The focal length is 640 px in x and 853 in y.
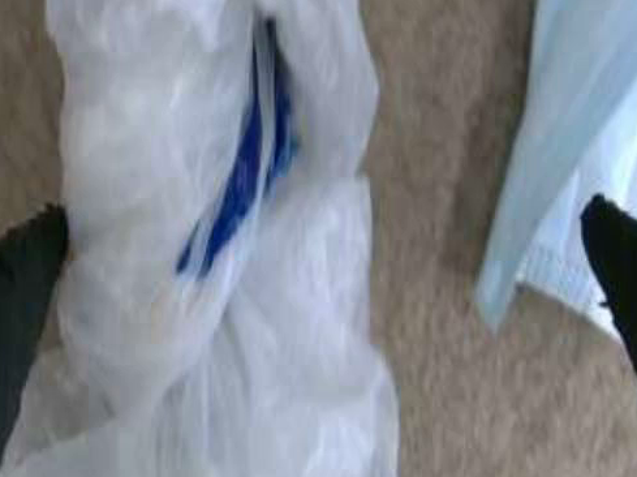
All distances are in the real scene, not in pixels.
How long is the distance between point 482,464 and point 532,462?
0.063 ft

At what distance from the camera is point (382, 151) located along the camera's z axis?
167 millimetres

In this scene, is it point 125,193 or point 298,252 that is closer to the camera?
point 125,193

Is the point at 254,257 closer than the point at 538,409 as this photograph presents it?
Yes

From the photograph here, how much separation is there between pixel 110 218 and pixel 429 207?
0.313 feet

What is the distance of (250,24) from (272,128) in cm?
1.6

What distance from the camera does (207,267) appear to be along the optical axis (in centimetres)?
11.2

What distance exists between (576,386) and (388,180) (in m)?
0.09

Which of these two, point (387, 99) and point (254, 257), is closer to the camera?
point (254, 257)

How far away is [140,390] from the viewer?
114mm

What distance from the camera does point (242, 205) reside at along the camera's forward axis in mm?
114

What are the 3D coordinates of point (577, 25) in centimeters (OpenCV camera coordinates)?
(6.5, -4.1, 16.5)

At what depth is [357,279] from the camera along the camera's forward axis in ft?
0.44

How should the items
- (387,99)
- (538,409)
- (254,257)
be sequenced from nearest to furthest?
(254,257) → (387,99) → (538,409)

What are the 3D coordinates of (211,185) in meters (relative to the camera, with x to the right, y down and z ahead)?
(-0.019, -0.007, 0.109)

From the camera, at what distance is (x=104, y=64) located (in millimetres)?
96

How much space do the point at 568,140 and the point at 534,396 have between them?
0.06 m

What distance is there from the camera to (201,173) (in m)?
0.11

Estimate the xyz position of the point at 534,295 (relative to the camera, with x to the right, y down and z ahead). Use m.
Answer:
(0.064, 0.013, 0.193)

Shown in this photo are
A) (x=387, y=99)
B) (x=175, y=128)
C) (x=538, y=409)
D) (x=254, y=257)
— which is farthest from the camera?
(x=538, y=409)

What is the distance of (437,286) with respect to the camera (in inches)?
7.01

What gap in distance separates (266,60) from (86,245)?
40 millimetres

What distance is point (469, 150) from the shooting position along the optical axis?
0.18 metres
